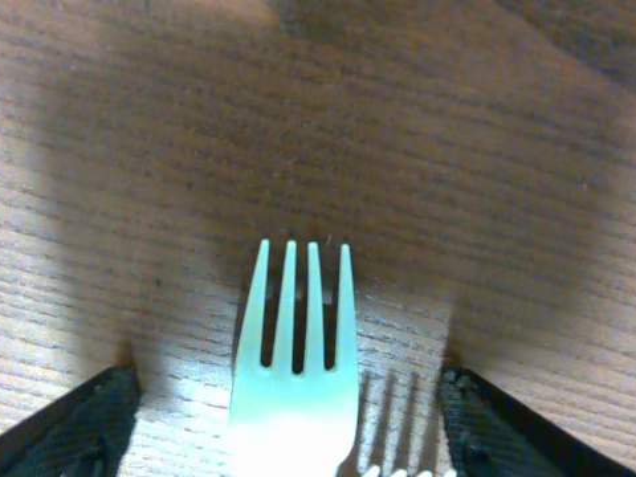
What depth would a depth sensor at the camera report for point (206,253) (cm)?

I'd say 8.4 cm.

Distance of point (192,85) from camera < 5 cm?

No

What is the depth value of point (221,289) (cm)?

I'd say 8.7 cm.

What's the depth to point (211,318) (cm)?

Roughly 8.9 cm.

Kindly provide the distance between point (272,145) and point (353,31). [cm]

Somewhere around 2.3 cm.

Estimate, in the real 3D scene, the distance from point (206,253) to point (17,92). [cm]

Somewhere around 4.4 cm.

